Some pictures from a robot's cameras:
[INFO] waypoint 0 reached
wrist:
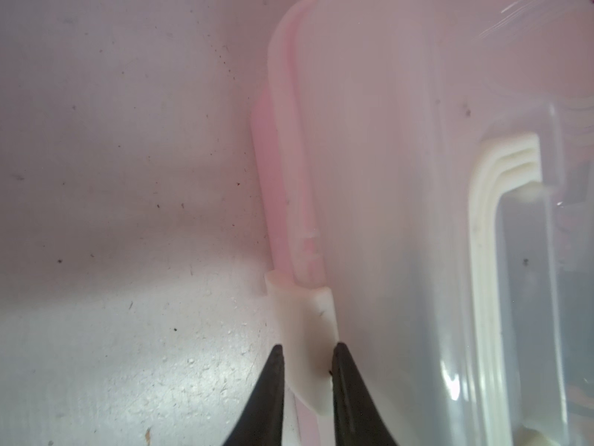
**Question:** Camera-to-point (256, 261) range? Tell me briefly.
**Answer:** Approximately 17.3 centimetres.

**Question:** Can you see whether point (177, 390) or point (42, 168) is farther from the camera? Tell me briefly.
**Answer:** point (177, 390)

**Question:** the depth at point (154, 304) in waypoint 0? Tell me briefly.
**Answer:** Roughly 14.8 centimetres from the viewpoint.

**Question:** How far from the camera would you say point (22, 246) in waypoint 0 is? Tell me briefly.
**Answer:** Close to 12.5 centimetres.

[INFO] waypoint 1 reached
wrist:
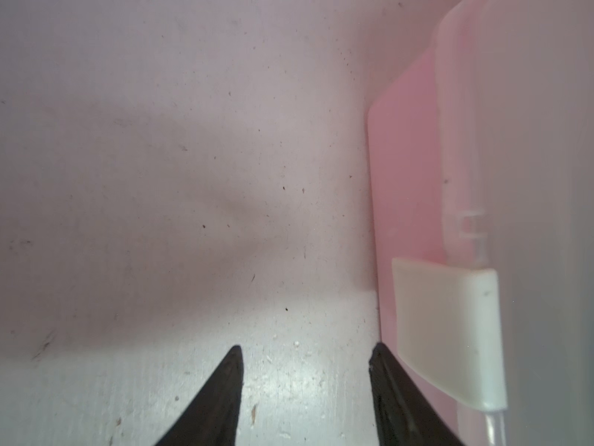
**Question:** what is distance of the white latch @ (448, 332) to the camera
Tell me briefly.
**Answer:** Around 9.9 centimetres.

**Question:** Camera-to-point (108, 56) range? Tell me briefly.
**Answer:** 12.9 centimetres from the camera.

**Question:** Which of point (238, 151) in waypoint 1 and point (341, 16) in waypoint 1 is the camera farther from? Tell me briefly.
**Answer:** Point (341, 16) in waypoint 1 sits farther back.

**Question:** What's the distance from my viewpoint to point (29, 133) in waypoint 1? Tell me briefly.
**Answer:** About 11.9 centimetres.

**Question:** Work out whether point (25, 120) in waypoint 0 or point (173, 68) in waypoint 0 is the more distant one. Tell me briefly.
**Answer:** Point (173, 68) in waypoint 0 lies farther out.

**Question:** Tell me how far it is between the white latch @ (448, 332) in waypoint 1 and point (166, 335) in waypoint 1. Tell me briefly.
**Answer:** About 13.4 centimetres.

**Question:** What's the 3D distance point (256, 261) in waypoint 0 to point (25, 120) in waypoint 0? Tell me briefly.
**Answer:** Looks like 13.5 centimetres.

